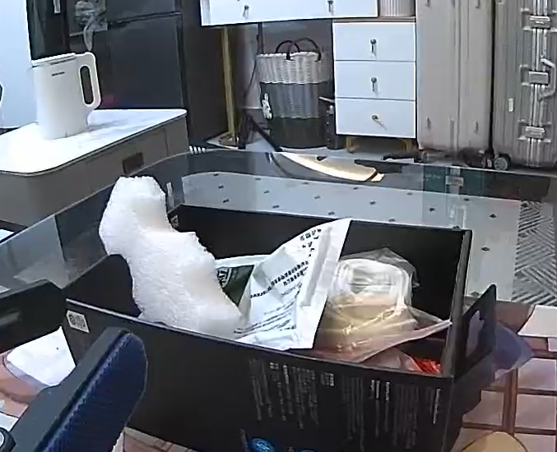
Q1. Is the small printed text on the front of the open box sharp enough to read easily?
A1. No, it's too blurry

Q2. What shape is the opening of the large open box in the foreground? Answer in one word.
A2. Rectangular

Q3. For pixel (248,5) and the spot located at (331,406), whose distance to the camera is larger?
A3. pixel (248,5)

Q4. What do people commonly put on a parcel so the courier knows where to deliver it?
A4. An address label

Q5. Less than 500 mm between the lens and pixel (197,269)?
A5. yep

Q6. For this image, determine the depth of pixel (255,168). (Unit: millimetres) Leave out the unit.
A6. 653

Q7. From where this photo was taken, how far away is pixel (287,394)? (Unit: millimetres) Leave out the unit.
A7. 181

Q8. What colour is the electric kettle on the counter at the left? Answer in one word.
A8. White

